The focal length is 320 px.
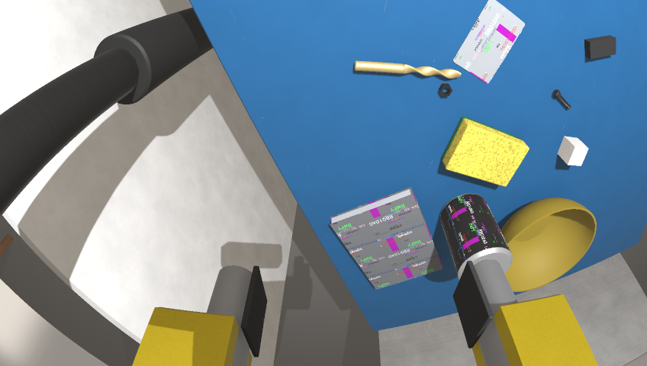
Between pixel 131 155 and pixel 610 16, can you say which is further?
pixel 131 155

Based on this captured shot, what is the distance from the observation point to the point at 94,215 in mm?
363

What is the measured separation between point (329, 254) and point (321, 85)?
272 mm

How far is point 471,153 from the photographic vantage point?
1.133 ft

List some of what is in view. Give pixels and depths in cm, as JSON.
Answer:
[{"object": "nut", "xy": [448, 91], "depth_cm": 32.5}, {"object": "book", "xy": [388, 239], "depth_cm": 44.7}, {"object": "block", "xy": [600, 46], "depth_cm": 25.8}, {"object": "card", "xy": [489, 41], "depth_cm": 28.8}, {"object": "bolt", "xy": [558, 95], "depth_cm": 30.6}, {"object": "sponge", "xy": [484, 152], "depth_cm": 34.4}]

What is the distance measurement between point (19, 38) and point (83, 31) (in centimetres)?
13.6

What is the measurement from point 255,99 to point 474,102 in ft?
0.827

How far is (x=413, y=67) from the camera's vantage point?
30.7cm

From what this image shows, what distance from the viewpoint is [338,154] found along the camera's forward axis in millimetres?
385

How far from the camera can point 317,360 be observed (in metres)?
2.235

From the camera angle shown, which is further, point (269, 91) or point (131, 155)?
point (131, 155)

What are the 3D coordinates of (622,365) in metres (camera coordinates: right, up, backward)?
(0.655, -0.400, -0.387)

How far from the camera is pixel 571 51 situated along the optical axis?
0.279m

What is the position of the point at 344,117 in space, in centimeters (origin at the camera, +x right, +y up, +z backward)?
(2.4, 7.4, -35.5)

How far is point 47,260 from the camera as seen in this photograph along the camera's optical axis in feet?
0.903

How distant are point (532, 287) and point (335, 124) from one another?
43.1 centimetres

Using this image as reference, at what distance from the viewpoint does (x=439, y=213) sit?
436 mm

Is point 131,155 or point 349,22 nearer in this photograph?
point 349,22
